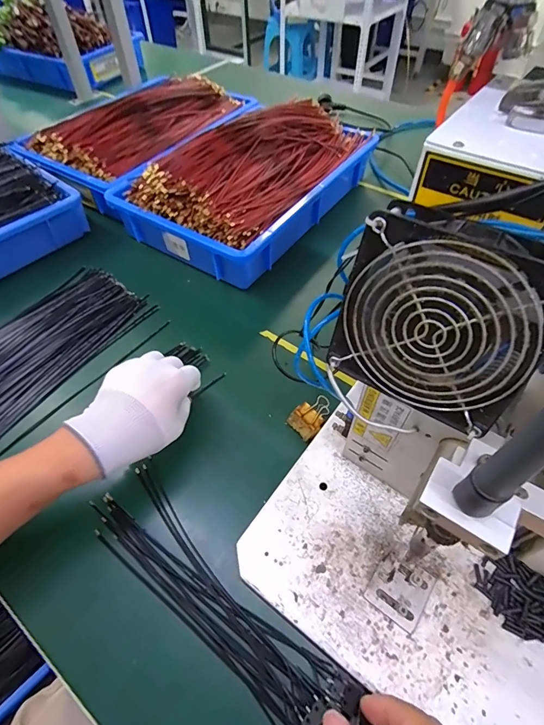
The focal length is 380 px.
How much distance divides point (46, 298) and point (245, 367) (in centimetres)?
33.0

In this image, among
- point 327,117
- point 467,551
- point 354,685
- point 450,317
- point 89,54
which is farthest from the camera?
point 89,54

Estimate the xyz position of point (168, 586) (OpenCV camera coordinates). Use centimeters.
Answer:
(-9.4, 20.4, 34.8)

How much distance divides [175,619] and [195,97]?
934 mm

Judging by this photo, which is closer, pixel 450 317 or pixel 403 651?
pixel 450 317

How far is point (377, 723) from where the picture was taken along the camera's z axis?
0.831 feet

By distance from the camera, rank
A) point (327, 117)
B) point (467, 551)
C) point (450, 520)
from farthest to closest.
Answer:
point (327, 117) > point (467, 551) > point (450, 520)

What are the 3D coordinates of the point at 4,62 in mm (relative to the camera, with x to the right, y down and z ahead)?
(-813, -911, 1163)

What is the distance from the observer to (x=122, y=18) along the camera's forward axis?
820 millimetres

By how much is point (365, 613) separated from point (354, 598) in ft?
0.041

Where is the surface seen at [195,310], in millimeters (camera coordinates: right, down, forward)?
(-120, -81, 599)

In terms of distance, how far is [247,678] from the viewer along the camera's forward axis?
1.004 ft

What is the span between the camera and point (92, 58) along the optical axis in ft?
3.540

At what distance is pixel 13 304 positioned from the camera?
1.851ft

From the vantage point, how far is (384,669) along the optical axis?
0.965ft

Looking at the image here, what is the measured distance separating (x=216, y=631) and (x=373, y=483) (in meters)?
0.192

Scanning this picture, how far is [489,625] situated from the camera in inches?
12.24

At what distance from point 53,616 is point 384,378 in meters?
0.362

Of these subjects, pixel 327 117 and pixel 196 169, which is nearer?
pixel 196 169

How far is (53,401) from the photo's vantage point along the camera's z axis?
1.544 ft

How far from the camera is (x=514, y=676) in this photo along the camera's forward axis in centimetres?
29.0

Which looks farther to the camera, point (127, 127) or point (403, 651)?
point (127, 127)

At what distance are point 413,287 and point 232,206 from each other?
39.7 cm
